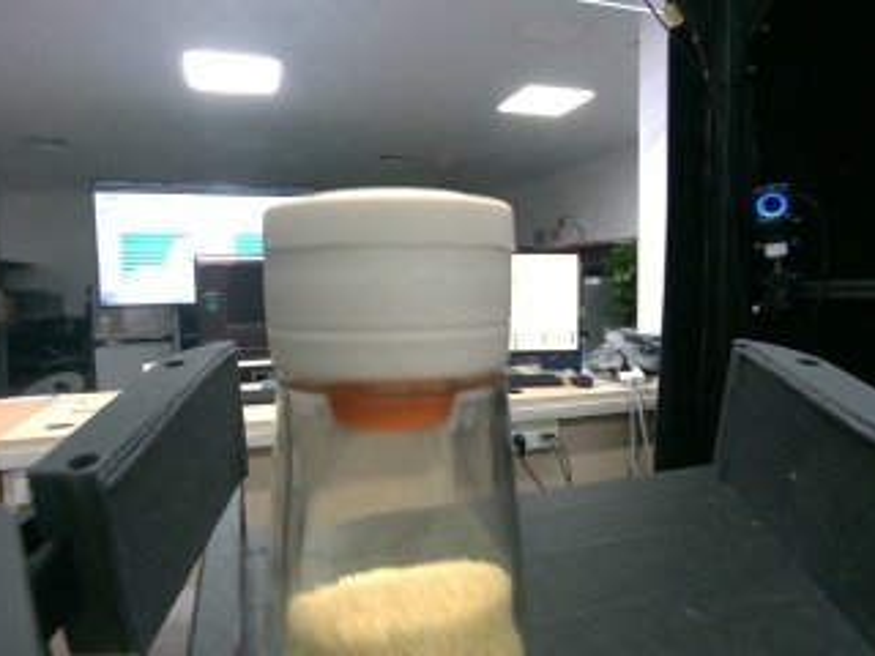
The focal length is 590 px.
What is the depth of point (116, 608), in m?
0.065
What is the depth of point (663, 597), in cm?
49.5
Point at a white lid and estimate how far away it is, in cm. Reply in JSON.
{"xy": [389, 258], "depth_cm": 10.2}
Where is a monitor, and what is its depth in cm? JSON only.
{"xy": [545, 271], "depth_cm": 182.3}
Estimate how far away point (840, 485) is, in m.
0.075
